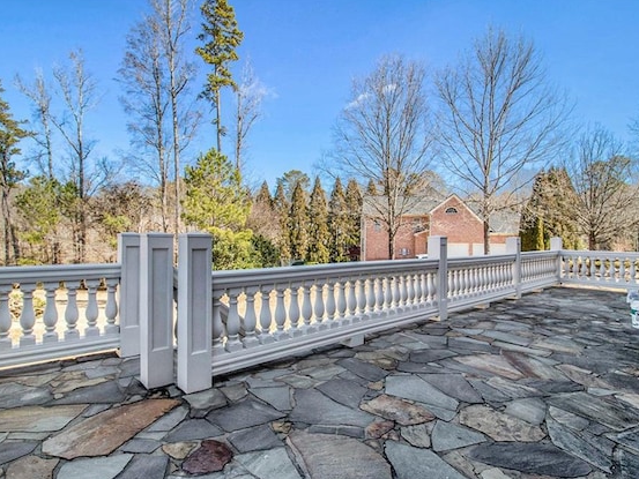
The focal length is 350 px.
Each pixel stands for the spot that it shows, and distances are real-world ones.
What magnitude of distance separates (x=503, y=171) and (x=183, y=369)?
11.3 meters

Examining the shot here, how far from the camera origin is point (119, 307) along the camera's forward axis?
10.7 ft

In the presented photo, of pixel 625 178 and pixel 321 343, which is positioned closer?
pixel 321 343

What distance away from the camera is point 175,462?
169 cm

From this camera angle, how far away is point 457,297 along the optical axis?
16.7 feet

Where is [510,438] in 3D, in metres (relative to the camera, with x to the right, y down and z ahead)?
(1.04, 1.09, 1.96)

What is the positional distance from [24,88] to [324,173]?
11.2 m

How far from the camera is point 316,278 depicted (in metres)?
3.28

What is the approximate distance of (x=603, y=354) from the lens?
3439 mm

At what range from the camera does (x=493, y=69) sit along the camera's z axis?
1058 centimetres

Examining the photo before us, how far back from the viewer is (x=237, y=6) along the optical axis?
14802mm

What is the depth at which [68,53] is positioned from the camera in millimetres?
12238

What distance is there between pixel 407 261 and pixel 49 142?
14258 mm

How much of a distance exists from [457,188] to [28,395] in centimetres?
1217

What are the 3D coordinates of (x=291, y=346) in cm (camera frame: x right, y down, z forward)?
(-25, 95, 309)

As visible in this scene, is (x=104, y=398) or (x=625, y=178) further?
(x=625, y=178)

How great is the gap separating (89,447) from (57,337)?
164 centimetres

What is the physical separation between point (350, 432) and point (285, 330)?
1274 mm

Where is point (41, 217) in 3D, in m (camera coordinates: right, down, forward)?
(-9.57, -0.76, 11.81)

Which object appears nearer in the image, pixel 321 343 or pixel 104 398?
pixel 104 398

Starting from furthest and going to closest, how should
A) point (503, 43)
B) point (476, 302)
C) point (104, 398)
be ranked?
point (503, 43) → point (476, 302) → point (104, 398)

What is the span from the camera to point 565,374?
9.59 feet

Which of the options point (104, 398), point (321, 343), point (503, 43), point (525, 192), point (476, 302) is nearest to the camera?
point (104, 398)
